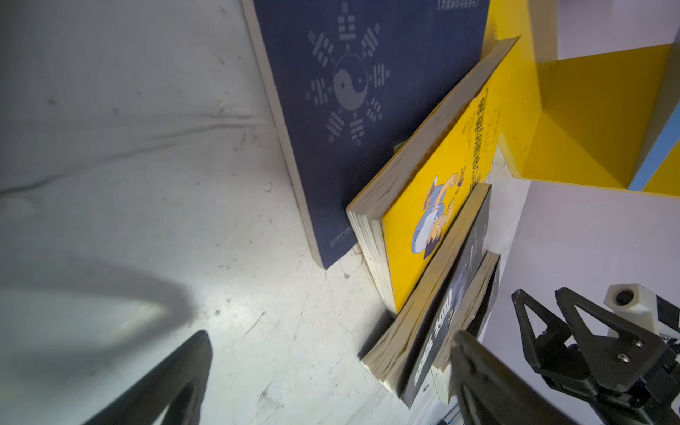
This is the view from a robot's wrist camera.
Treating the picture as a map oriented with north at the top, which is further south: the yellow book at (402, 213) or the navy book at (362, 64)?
the yellow book
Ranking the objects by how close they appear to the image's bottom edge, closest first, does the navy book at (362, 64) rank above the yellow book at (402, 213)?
no
